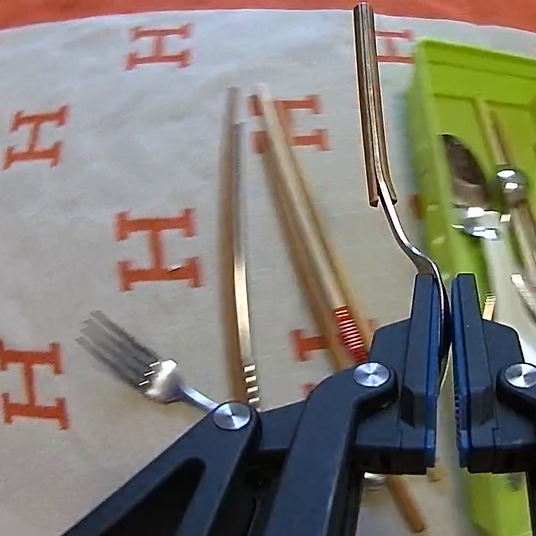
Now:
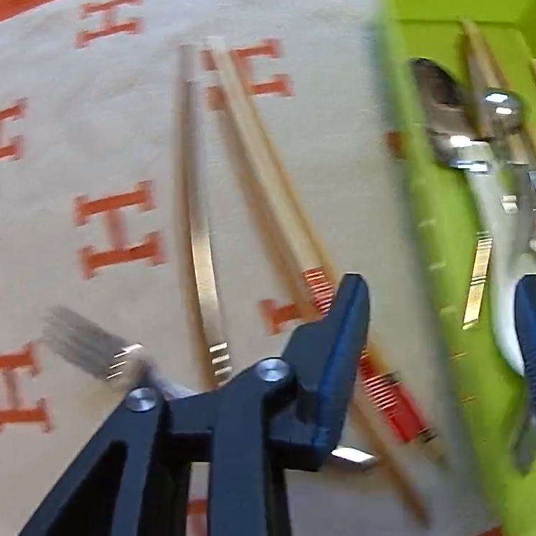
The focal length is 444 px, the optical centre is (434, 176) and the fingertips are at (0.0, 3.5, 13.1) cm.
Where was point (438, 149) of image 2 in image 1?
[458, 217]
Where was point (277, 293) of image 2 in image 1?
[306, 325]
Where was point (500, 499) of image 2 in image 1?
[490, 515]
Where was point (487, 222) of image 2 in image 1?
[494, 282]
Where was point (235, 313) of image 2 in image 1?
[264, 339]
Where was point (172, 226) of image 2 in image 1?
[212, 254]
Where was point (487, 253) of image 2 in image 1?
[492, 308]
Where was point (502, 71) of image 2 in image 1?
[510, 148]
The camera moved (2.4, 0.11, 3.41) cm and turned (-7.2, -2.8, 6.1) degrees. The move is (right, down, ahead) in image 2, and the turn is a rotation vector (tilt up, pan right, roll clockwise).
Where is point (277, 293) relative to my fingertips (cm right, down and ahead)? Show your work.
Match in image 1: (306, 325)
Lens distortion: large, but it mostly cancels out here
Corrected for the turn = (306, 325) rotated by (7.2, 2.8, -6.1) degrees = (346, 275)
Disparity in x = 346 - 277 = 69 px
Pixels from centre = 346 - 434 = -88 px
Depth = (focal length * move right - pixels from centre * move ahead) / disparity = (444 * 2.4 - (-88) * 3.41) / 69 = (1065.6 - (-300.08)) / 69 = 1365.68 / 69 = 19.8 cm
Right of the camera ~ -7.6 cm
Down from the camera ~ 5.7 cm
From the fingertips = (right, down, depth) - fingertips = (-7.6, 5.7, 19.8) - (0.0, 3.5, 13.1) = (-7.6, 2.2, 6.7) cm
If I closed now, would that point be between the fingertips? no
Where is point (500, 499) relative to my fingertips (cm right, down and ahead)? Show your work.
Match in image 1: (490, 515)
Lens distortion: too large to triangulate
Depth ~ 14.1 cm
Right of the camera ~ 2.6 cm
Down from the camera ~ 12.9 cm
From the fingertips = (right, down, depth) - fingertips = (2.6, 12.9, 14.1) - (0.0, 3.5, 13.1) = (2.6, 9.4, 1.0) cm
If I closed now, would that point be between the fingertips? no
